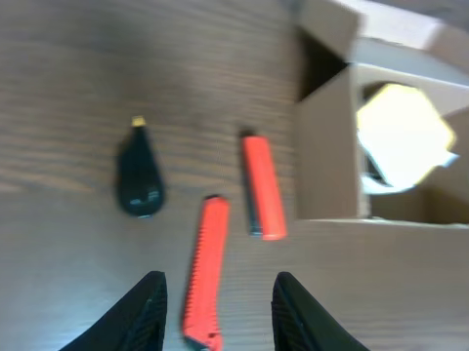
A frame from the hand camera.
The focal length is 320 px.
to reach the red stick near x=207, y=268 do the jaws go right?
nope

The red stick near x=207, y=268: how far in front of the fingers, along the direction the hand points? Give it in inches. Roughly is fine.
6 in

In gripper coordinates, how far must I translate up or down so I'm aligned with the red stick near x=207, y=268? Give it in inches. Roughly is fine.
down by 6 in

